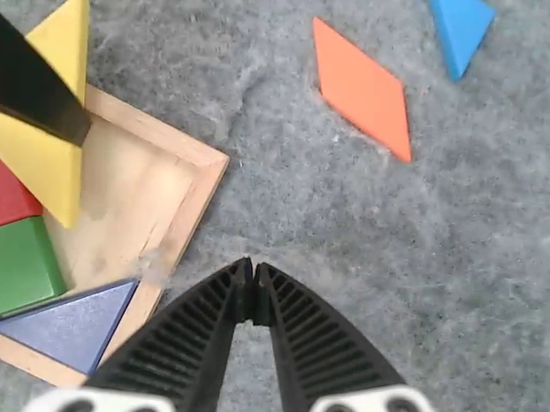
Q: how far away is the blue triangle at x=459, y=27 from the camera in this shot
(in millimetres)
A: Roughly 180 millimetres.
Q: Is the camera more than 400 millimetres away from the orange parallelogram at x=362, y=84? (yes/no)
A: No
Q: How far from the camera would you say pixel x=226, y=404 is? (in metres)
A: Roughly 0.186 metres from the viewpoint.
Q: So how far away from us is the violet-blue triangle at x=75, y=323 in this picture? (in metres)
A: The camera is 0.175 metres from the violet-blue triangle at x=75, y=323.
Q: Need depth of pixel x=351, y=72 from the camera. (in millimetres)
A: About 177 millimetres.
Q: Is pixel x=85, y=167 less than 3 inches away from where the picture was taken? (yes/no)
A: No
